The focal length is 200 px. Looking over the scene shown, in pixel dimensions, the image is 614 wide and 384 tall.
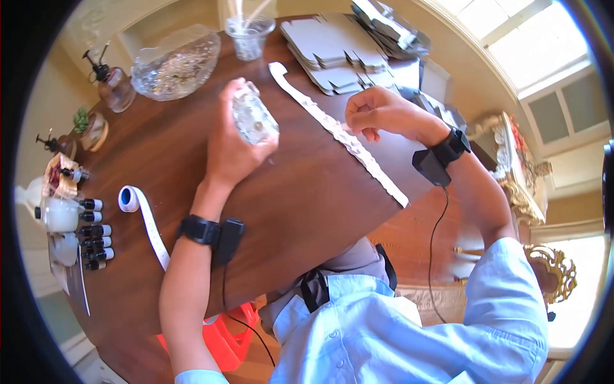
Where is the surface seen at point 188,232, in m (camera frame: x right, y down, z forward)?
(-0.181, 0.061, 0.231)

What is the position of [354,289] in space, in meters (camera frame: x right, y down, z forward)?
(0.085, 0.226, 0.400)

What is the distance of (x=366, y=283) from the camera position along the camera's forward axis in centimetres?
41.6

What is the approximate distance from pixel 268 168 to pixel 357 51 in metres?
0.408

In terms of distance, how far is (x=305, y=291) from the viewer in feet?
1.309

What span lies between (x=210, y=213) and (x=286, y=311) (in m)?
0.285

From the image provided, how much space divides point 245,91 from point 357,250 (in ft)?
1.343

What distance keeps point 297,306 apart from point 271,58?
1.814 ft

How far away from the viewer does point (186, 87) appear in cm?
26.0

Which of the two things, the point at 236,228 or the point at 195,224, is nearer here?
the point at 195,224

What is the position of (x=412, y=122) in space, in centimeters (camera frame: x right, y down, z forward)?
(12.6, -8.9, 22.8)

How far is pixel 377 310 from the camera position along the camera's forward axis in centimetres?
29.9

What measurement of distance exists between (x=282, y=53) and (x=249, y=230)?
1.244ft

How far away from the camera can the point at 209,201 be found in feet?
0.811

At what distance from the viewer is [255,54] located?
331mm

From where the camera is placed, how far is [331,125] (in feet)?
1.188

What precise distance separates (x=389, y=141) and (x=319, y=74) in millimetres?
866

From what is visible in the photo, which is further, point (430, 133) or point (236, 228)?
point (236, 228)

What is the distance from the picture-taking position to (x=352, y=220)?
35.4 cm

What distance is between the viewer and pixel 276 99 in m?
0.343
